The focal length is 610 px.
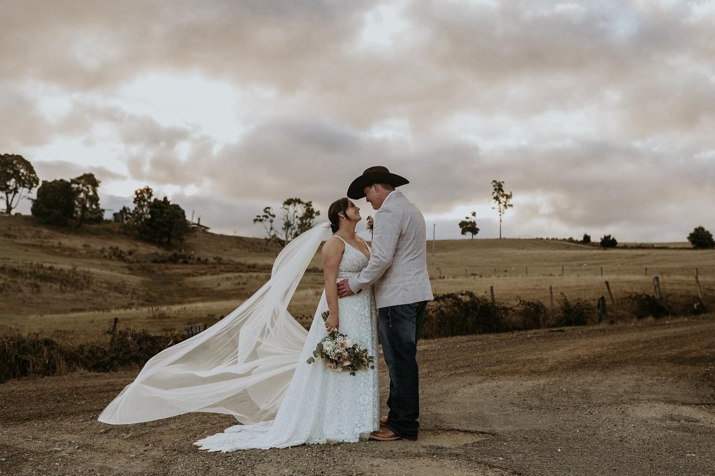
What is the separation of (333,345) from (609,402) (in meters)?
4.95

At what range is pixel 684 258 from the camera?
6175 centimetres

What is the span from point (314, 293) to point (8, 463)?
101 ft

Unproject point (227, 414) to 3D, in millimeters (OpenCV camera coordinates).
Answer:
(-1793, 2439, 8447)

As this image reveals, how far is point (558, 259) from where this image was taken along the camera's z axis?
2800 inches

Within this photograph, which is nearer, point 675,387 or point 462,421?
point 462,421

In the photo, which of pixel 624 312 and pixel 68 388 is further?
pixel 624 312

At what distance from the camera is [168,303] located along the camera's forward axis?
41.1 m

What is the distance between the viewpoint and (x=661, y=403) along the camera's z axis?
9.11 meters

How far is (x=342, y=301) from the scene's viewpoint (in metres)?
6.87

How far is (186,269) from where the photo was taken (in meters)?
64.0

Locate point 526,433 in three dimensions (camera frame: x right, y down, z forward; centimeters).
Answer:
(202, 233, 735)

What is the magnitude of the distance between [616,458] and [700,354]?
8.04 metres

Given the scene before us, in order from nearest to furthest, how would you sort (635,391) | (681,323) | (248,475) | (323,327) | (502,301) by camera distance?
(248,475), (323,327), (635,391), (681,323), (502,301)

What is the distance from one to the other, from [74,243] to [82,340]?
6473 centimetres

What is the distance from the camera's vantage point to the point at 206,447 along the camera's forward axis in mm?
6412

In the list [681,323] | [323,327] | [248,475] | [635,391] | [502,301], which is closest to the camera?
[248,475]

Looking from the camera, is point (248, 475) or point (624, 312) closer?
point (248, 475)

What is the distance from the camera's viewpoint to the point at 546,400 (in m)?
9.45

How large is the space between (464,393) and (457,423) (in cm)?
210

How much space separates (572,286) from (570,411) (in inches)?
1134

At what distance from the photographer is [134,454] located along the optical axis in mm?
6432

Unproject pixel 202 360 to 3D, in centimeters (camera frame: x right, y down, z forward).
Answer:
(-196, 155, 776)
